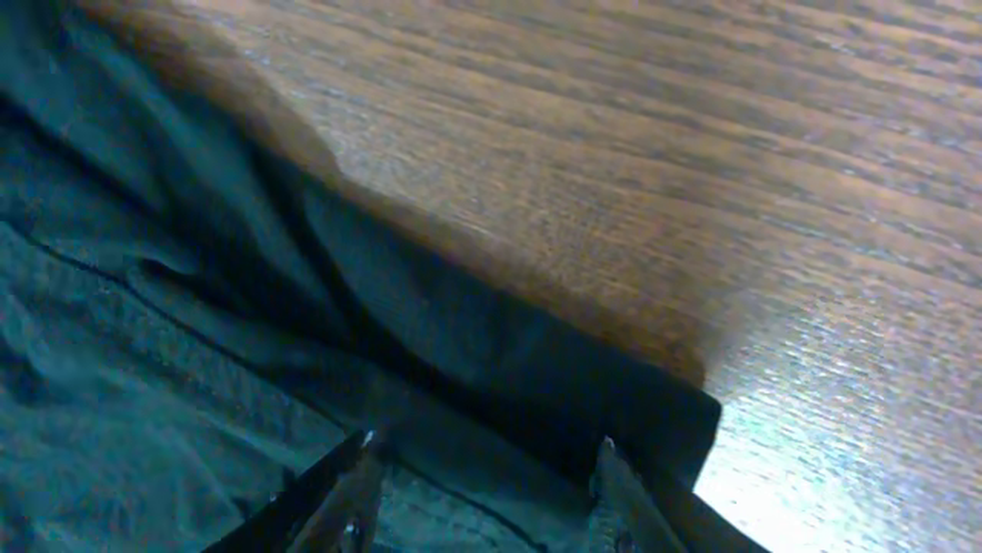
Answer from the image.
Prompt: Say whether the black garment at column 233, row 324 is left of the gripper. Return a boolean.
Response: true

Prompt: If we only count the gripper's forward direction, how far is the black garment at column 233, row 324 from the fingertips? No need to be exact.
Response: Roughly 1 inch.

